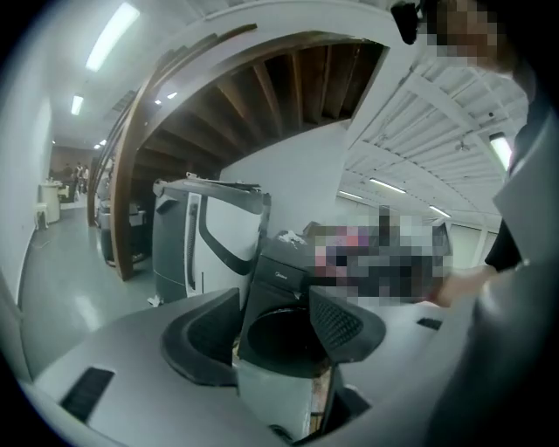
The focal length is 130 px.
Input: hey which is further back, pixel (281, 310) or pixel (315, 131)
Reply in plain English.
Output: Pixel (315, 131), I'd say.
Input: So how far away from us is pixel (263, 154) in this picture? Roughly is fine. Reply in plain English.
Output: It's about 175 centimetres away.
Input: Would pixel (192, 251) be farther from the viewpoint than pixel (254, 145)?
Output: no
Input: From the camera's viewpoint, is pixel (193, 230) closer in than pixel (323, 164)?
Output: yes
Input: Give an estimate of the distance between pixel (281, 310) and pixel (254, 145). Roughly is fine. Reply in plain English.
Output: That's roughly 196 centimetres.
